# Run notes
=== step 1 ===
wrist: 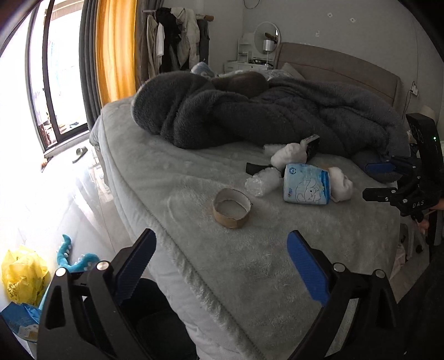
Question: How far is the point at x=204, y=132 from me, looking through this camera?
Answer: 35.2cm

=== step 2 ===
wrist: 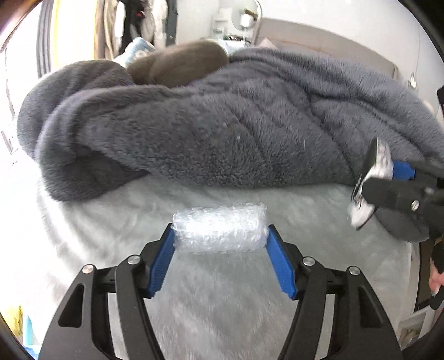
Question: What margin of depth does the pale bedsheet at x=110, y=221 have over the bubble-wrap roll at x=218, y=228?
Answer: 5.1cm

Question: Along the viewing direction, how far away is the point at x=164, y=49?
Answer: 23.1cm

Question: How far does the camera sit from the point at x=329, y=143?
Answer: 20.0cm

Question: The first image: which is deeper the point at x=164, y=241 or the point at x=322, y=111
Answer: The point at x=322, y=111

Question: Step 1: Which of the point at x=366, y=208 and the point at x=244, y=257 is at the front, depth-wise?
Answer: The point at x=244, y=257

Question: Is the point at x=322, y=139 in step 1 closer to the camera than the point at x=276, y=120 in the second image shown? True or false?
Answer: False

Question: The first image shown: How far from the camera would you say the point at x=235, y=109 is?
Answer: 32.4cm

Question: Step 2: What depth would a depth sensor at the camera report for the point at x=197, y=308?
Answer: 10.5cm

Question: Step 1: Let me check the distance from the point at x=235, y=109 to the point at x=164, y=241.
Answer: 27.7cm

